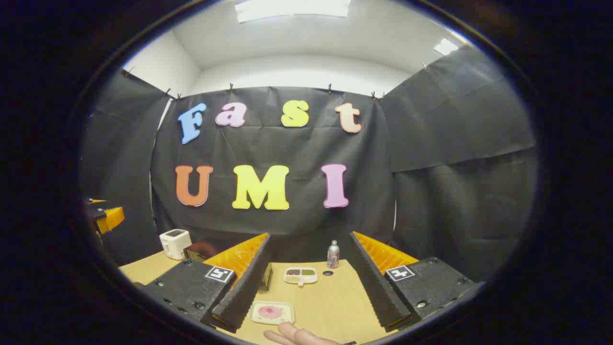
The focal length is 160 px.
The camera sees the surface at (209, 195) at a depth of 0.855 meters.
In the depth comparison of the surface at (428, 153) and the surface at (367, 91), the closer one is the surface at (428, 153).
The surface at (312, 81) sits 1.171 meters from the camera.
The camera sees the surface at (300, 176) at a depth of 0.963 meters.
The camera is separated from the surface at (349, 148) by 1.019 meters.
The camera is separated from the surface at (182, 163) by 0.787 meters.
